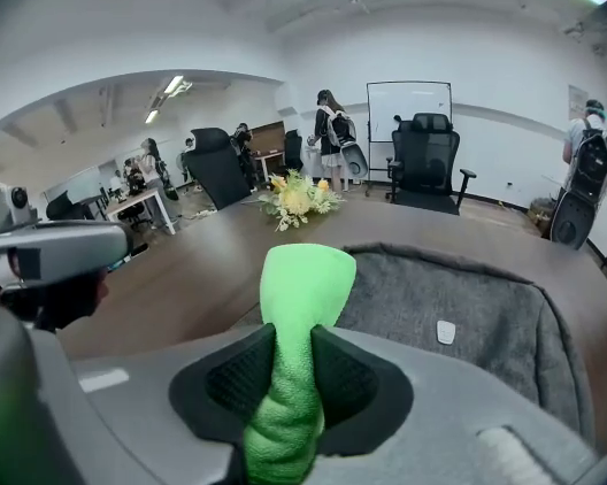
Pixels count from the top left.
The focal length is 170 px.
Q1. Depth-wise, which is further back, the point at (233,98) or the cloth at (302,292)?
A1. the point at (233,98)

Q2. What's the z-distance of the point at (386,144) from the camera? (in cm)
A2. 235.6 cm

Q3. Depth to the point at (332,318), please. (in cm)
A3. 11.2 cm

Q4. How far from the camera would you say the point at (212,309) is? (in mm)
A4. 215 mm

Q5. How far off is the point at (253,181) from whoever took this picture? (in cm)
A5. 394.2 cm

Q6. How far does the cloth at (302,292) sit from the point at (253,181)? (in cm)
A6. 429.9 cm

